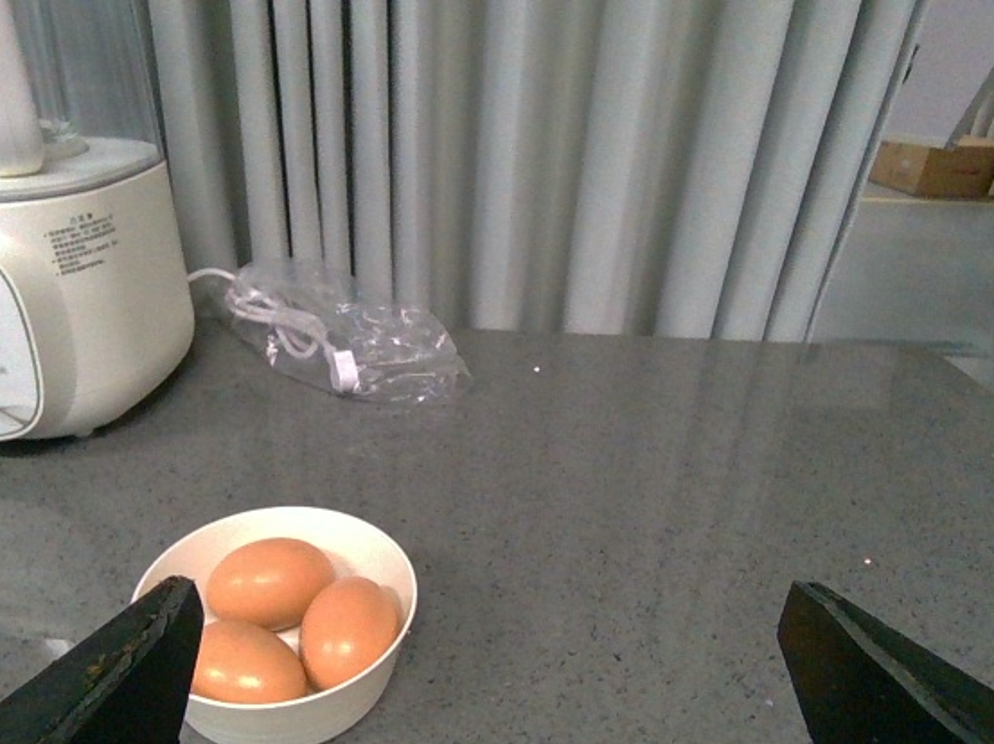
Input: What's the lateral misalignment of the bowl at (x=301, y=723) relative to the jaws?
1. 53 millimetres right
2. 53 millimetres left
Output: 2.
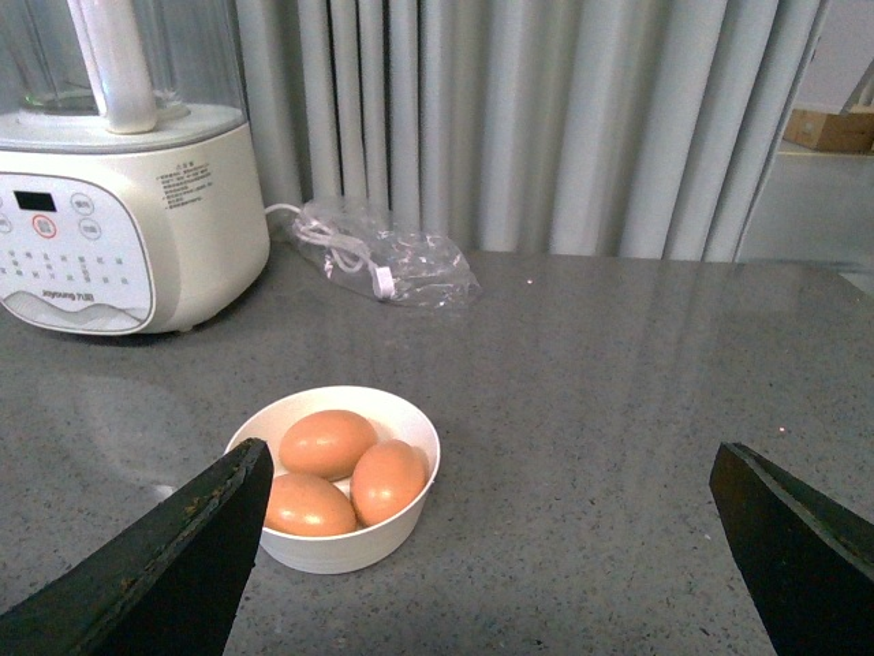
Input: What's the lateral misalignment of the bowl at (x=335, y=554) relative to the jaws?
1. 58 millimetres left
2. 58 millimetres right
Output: 1.
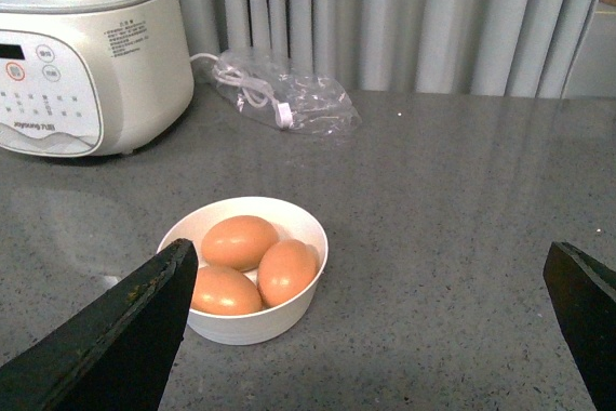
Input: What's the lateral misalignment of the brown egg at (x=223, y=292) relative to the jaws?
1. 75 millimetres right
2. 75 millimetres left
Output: 2.
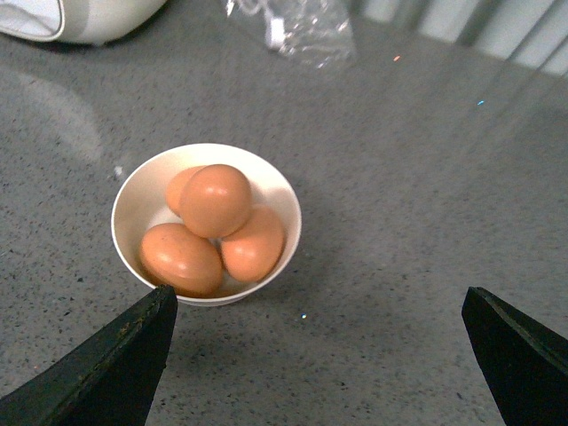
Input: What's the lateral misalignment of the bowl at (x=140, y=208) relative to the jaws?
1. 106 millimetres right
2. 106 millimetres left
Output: 2.
